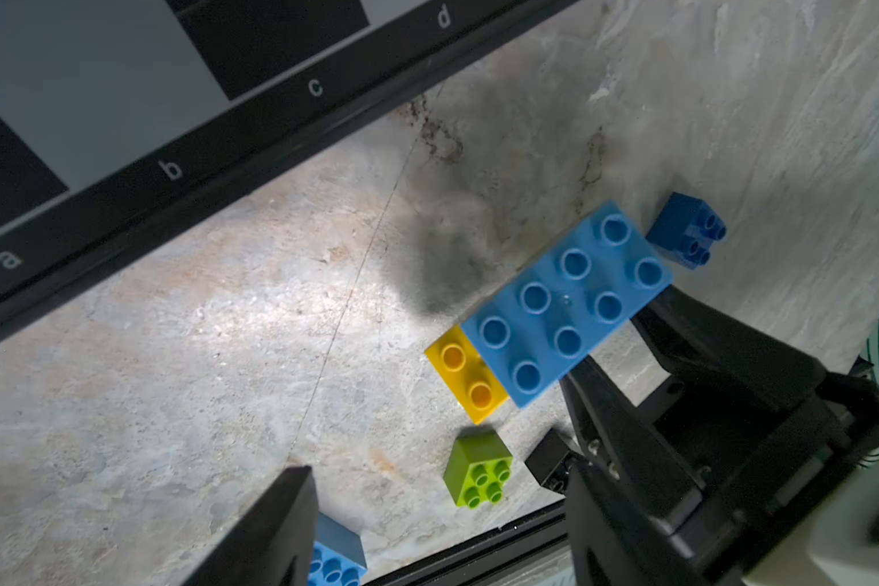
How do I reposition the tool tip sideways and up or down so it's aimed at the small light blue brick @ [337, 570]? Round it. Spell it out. left five centimetres, then down fourteen centimetres
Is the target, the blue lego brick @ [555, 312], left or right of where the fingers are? right
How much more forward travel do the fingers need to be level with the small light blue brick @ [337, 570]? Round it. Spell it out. five centimetres
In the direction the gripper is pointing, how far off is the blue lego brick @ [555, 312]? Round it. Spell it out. five centimetres
